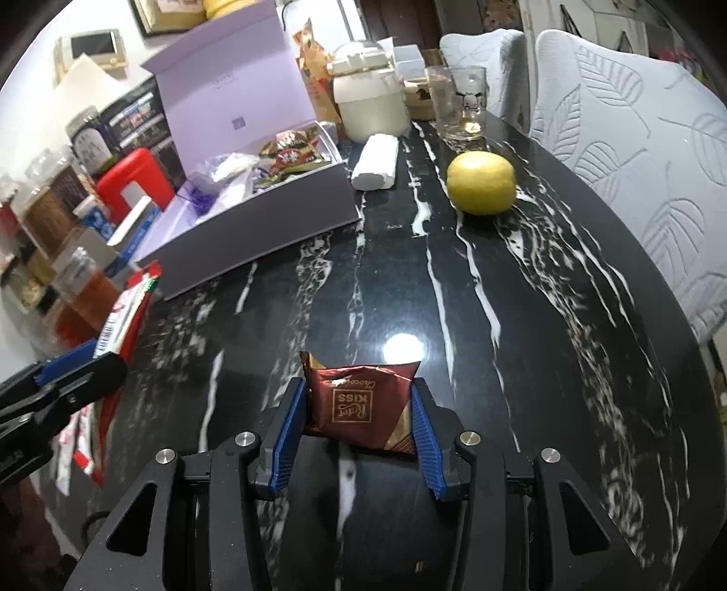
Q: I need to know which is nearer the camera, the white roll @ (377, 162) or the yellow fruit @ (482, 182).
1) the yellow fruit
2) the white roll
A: 1) the yellow fruit
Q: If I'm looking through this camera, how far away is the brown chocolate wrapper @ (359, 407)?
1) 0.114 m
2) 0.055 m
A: 1) 0.114 m
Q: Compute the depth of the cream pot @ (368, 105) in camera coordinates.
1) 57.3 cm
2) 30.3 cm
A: 2) 30.3 cm
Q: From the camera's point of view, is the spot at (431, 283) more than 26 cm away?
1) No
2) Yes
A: 1) No
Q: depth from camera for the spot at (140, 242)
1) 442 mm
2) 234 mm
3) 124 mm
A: 2) 234 mm
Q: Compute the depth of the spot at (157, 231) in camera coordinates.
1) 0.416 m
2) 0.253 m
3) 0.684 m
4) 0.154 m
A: 2) 0.253 m
